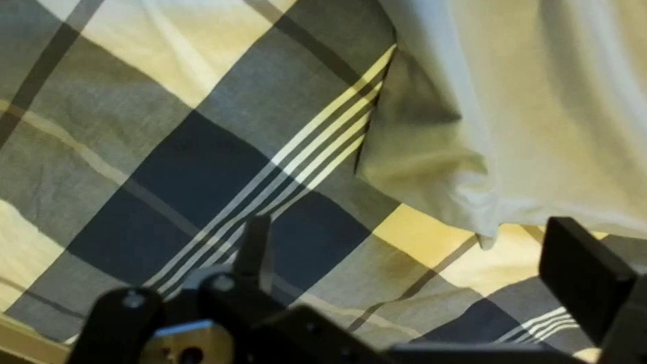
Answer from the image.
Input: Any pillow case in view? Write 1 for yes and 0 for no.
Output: 1
